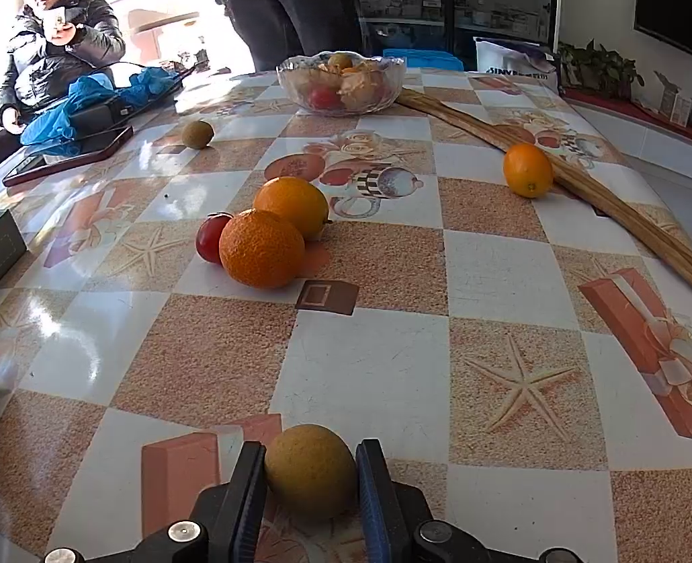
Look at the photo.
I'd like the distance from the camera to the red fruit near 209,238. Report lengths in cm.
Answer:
Roughly 19.0 centimeters from the viewpoint.
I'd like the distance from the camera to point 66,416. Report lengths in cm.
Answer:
Roughly 13.4 centimeters from the viewpoint.
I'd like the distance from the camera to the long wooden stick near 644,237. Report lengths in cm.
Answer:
Roughly 20.7 centimeters from the viewpoint.
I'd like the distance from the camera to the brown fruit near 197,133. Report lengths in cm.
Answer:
Roughly 32.1 centimeters from the viewpoint.
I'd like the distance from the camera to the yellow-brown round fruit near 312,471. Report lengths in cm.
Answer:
Roughly 9.8 centimeters from the viewpoint.
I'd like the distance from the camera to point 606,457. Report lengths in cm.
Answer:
Roughly 11.8 centimeters from the viewpoint.
